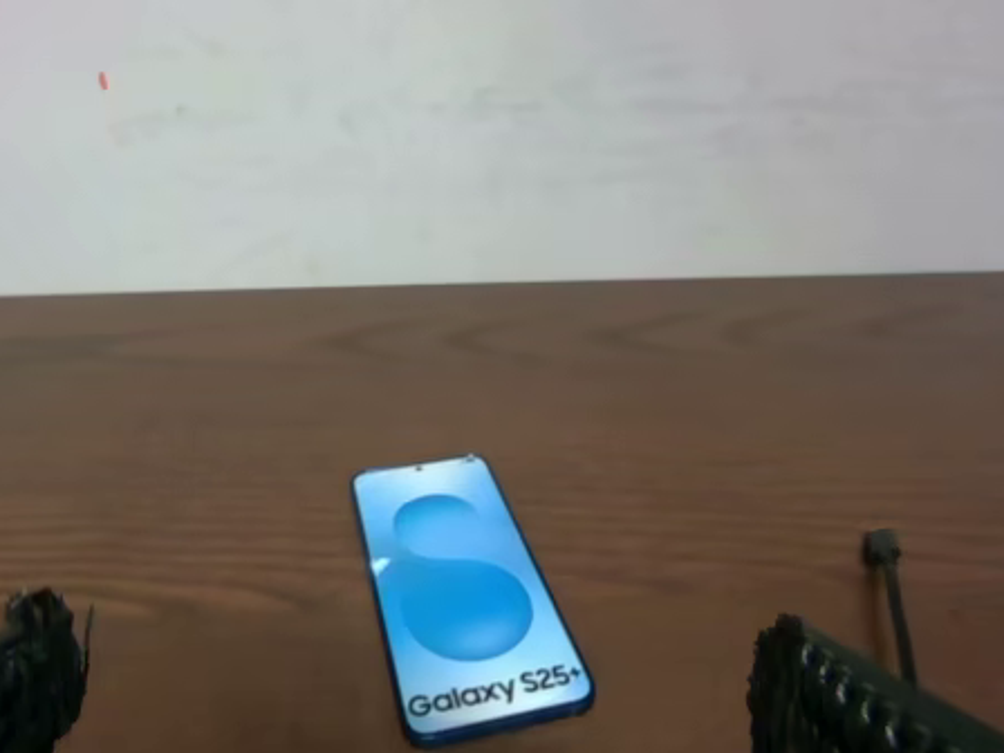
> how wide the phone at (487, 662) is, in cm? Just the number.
7.3
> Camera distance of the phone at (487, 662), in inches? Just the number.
11.3
